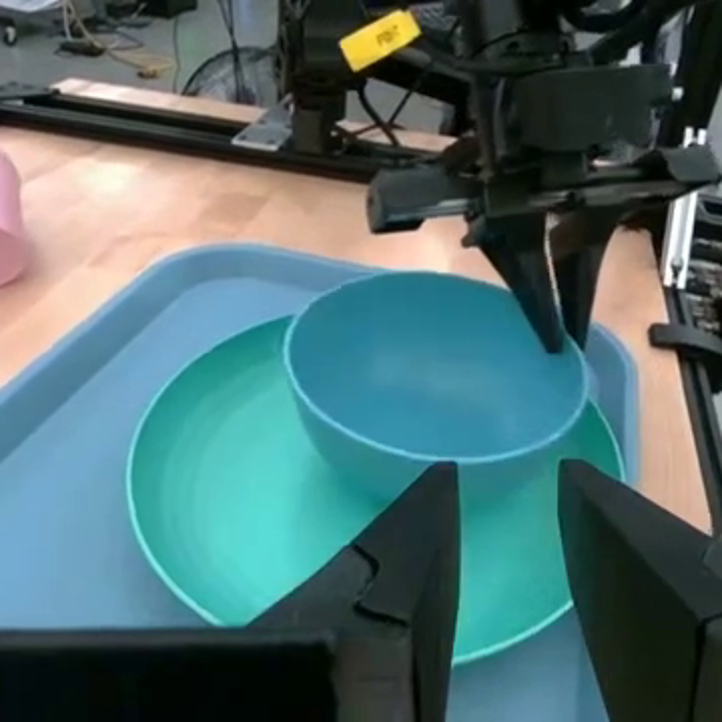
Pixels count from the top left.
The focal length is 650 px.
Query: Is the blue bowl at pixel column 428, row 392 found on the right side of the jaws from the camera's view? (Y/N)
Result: N.
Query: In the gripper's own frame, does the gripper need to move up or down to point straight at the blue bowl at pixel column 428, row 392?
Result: Down.
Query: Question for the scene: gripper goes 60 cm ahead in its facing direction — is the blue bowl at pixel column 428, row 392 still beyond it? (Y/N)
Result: N.
